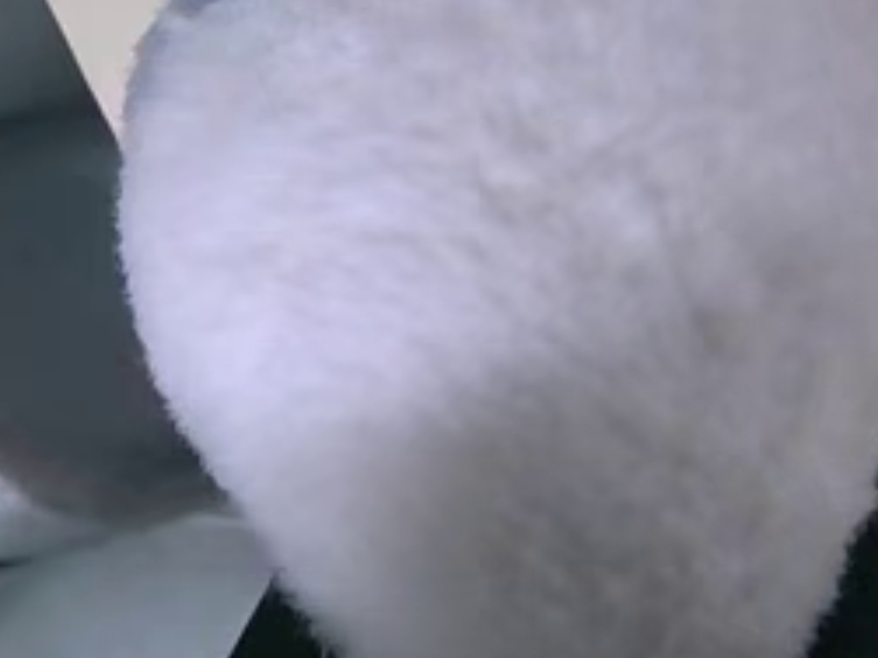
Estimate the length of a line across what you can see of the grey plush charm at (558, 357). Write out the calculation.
True size ≈ 3.7 cm
Opposite edges: (120, 142), (871, 510)
Size in the image = √((871 − 120)² + (510 − 142)²) = 836 px
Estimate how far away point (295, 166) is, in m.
0.056
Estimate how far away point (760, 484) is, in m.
0.058
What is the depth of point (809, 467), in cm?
5.9
